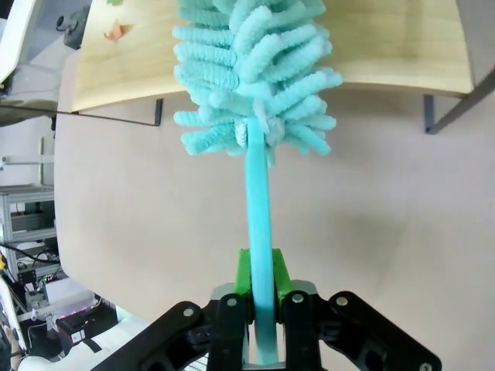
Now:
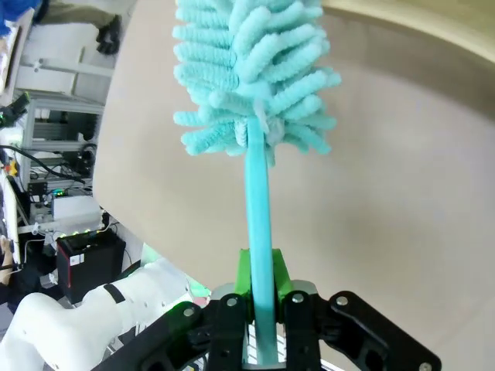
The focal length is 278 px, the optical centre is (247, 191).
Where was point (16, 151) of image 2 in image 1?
[0, 246]
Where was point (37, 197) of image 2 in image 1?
[31, 285]
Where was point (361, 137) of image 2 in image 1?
[216, 173]
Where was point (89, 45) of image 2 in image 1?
[47, 136]
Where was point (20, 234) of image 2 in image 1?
[21, 322]
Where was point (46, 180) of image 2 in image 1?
[33, 268]
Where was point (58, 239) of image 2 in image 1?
[57, 321]
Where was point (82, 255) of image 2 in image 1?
[82, 331]
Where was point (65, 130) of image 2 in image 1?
[42, 219]
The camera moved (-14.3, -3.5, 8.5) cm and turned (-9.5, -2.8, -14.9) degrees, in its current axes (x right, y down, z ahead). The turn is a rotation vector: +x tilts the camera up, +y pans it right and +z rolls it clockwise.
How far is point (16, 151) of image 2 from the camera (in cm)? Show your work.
Match in image 1: (0, 246)
Lens distortion: too large to triangulate
Depth by eye ≈ 125.9 cm
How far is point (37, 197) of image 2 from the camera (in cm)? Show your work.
Match in image 1: (31, 285)
Lens distortion: too large to triangulate
Depth by eye ≈ 166.0 cm
